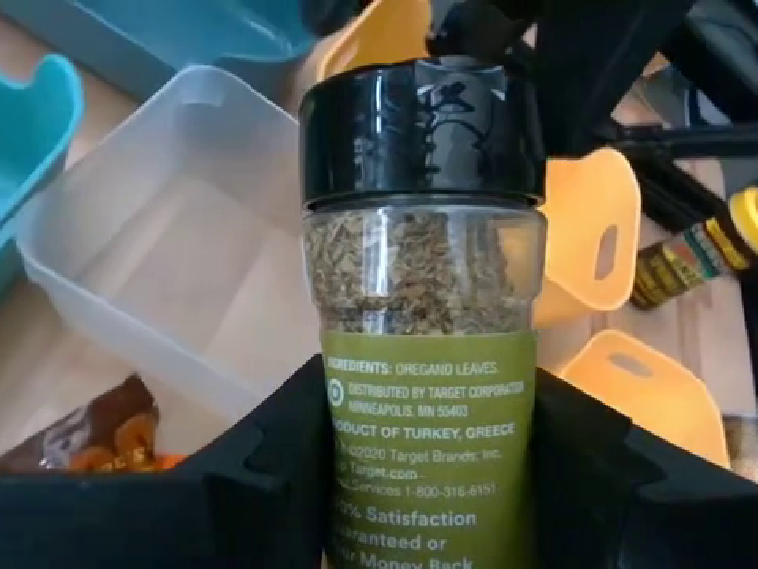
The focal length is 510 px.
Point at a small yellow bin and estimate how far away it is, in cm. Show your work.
Location: (621, 370)
Edge pixels: (582, 347), (723, 434)
Apparent span = √((723 - 582)² + (434 - 347)²) = 166 px
Actual span ≈ 9.5 cm
Depth = focal length × actual span / apparent span = 510 × 9.5 / 166 = 29.2 cm
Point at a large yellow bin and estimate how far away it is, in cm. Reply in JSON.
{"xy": [592, 188], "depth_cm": 35.1}
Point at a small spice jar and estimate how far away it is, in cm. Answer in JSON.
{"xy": [747, 236], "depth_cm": 33.4}
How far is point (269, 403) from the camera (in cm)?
7.8
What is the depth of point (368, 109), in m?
0.077
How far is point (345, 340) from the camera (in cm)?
8.0
